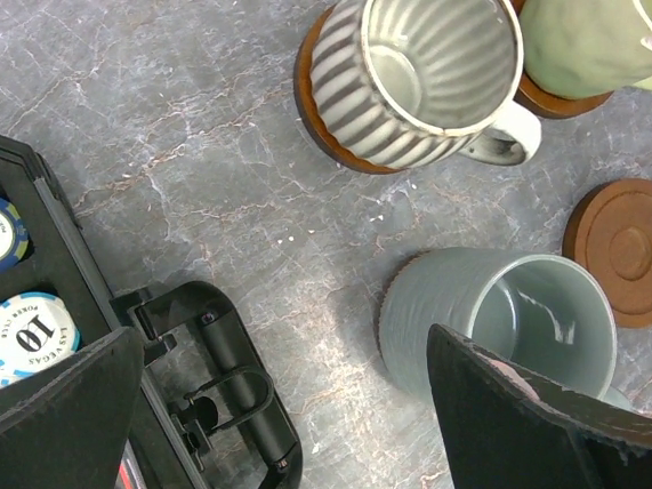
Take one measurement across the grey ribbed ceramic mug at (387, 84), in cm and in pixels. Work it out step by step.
True size: about 10.3 cm
Edges: (312, 84), (517, 84)
Size in the image = 517 - 312 = 205 px
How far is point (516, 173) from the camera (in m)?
0.343
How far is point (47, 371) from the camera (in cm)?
10.5
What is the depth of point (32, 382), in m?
0.099
